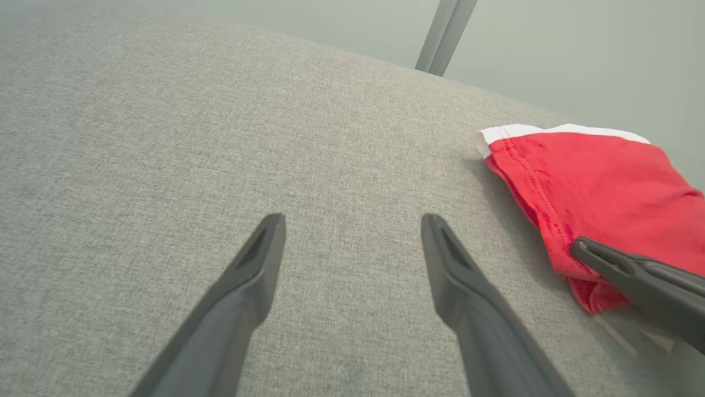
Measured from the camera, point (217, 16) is 38 centimetres away.
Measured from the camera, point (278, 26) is 69 centimetres away.
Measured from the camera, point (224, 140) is 22 centimetres away.
